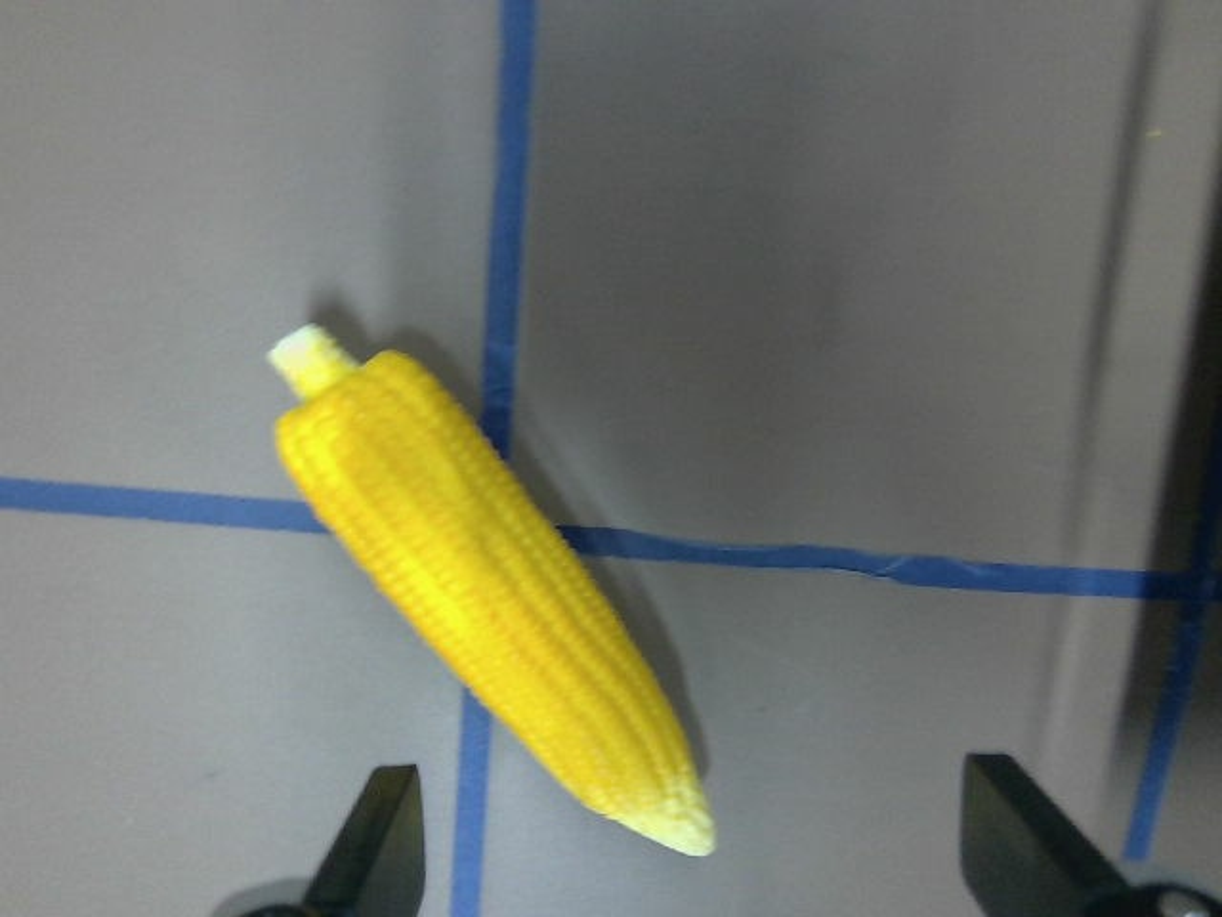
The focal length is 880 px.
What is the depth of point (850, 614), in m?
0.302
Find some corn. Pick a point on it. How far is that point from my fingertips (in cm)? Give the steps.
Where the fingertips would meet: at (684, 778), depth ≈ 16.0 cm
Corn: at (487, 591), depth ≈ 25.3 cm
Forward = object depth - fingertip depth = 25.3 - 16.0 = 9.3 cm
Right of the fingertips ≈ -5.0 cm
Down from the fingertips ≈ -2.0 cm
Distance = √(forward² + right² + down²) = √(9.3² + (-5.0)² + (-2.0)²) = 10.7 cm
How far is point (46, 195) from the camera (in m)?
0.258
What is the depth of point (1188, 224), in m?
0.283
